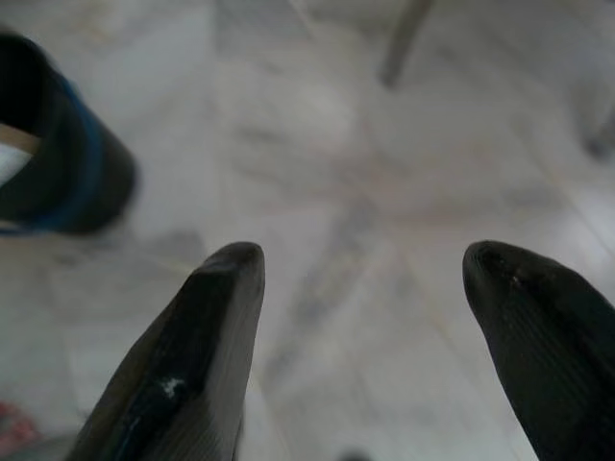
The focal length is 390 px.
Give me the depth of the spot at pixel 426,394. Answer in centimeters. about 65 cm
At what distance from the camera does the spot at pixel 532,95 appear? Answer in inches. about 33 in
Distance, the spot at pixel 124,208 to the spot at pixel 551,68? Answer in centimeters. about 98 cm
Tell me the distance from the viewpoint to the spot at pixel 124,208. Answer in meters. about 0.84 m
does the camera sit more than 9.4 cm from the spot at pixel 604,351 no
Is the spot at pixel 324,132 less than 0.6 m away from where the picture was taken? no
